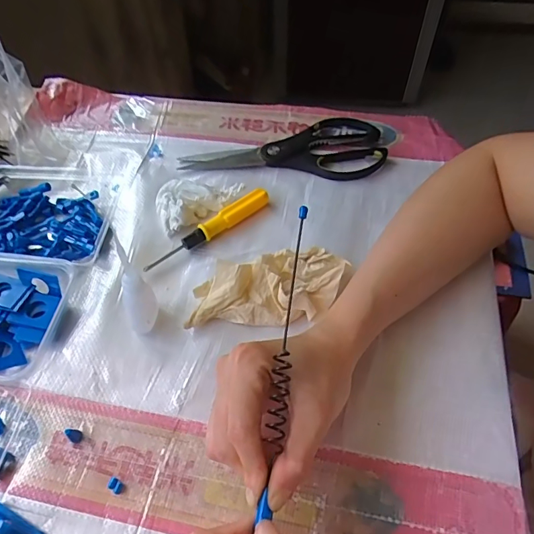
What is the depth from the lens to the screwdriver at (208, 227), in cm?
42.8
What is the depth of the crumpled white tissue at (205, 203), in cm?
44.7
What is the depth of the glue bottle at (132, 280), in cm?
34.4
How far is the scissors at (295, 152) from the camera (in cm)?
49.4
